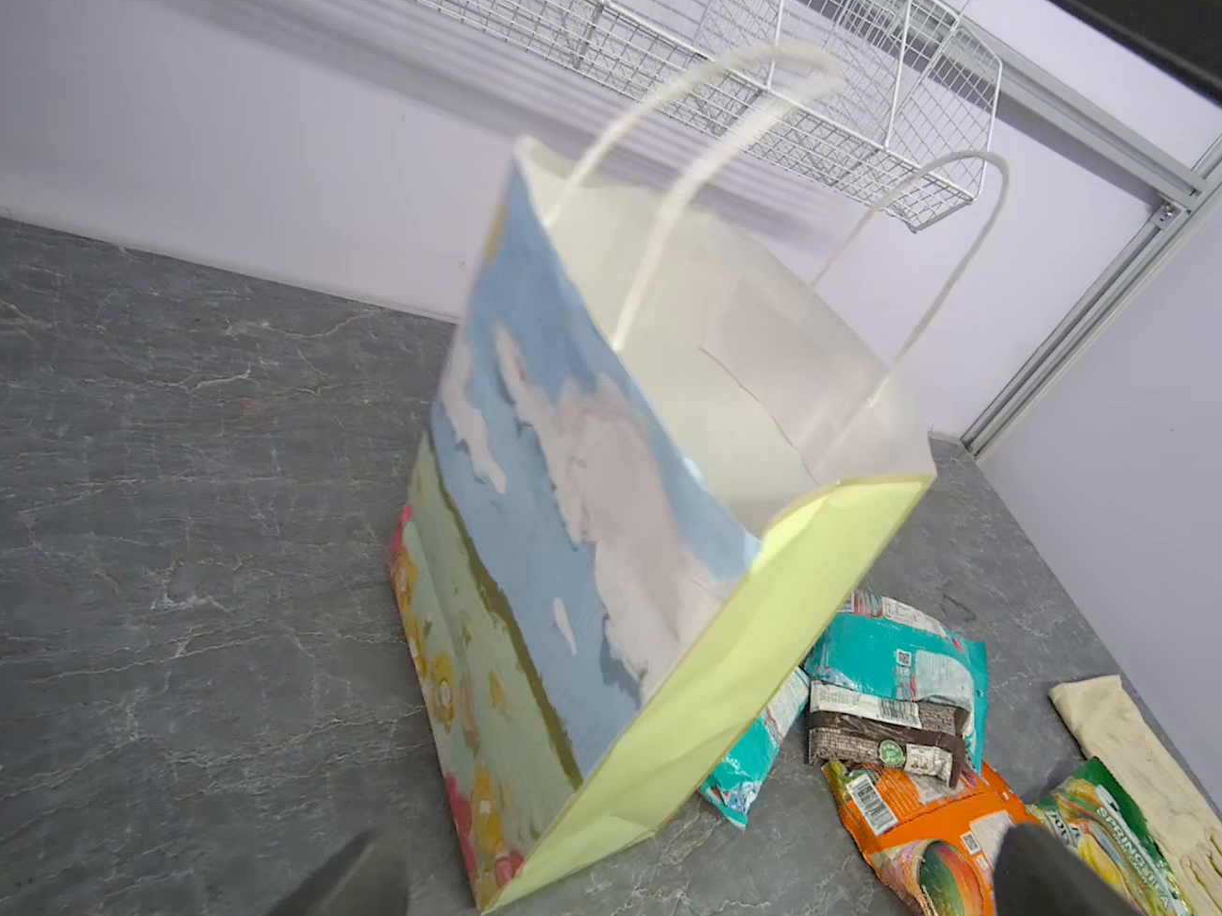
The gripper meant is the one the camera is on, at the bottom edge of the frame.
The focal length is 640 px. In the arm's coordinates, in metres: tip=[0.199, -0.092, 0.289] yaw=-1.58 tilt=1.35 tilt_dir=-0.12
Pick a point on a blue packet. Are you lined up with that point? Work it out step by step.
Blue packet: at (756, 759)
Where the gripper would land if lowered vertically: below the image
Gap right in the image ≈ 0.160 m
Gap up in the image ≈ 0.169 m
Image right, in the arm's axes = (cos(yaw), sin(yaw)) = (cos(-1.58), sin(-1.58)) = (-0.009, -1.000)
Image up, in the arm's axes = (-sin(yaw), cos(yaw)) = (1.000, -0.009)
Move = gap right * image right + gap up * image up = 0.160 * (-0.009, -1.000) + 0.169 * (1.000, -0.009) = (0.168, -0.162) m
Goal = tip + move = (0.199, -0.092) + (0.168, -0.162) = (0.367, -0.254) m
Length of the move = sqrt(0.168^2 + (-0.162)^2) = 0.233 m
Lined up (within 0.02 m)? 0.233 >= 0.02, so no
